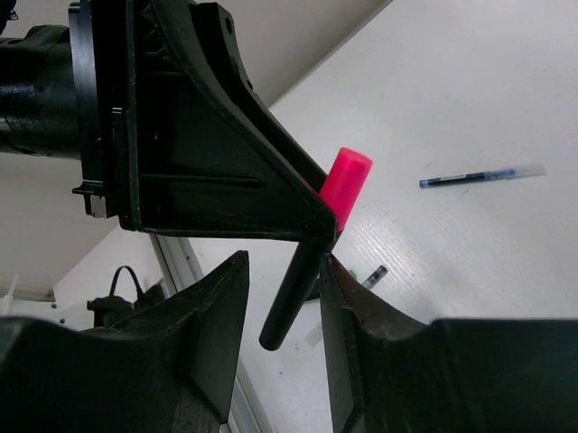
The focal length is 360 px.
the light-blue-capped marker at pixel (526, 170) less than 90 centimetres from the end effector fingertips yes
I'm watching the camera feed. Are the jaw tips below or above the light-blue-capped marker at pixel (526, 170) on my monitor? below
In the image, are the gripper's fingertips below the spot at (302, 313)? no
